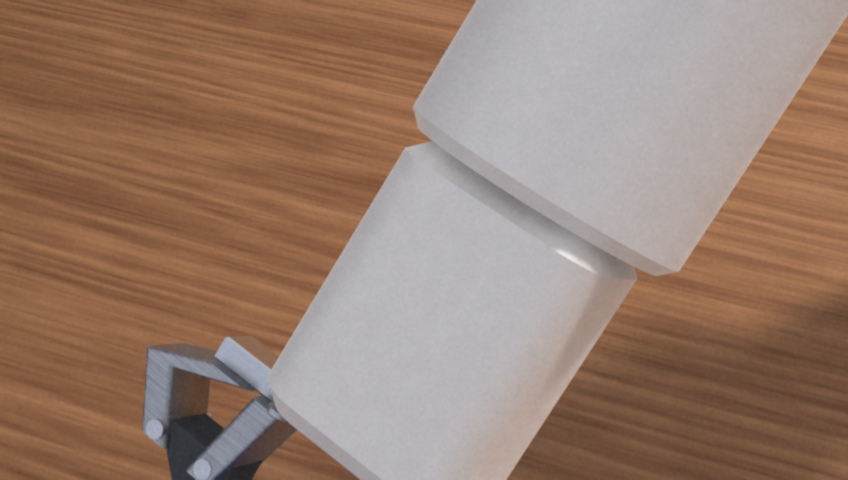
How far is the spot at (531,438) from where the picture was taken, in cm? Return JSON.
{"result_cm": 25.0}

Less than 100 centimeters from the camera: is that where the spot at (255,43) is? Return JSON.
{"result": true}

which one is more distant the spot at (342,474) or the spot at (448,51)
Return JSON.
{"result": "spot at (342,474)"}

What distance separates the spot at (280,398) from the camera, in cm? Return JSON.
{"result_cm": 22.5}

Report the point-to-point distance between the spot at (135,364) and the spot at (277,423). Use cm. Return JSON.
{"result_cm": 20.3}

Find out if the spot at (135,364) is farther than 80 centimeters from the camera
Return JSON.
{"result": false}

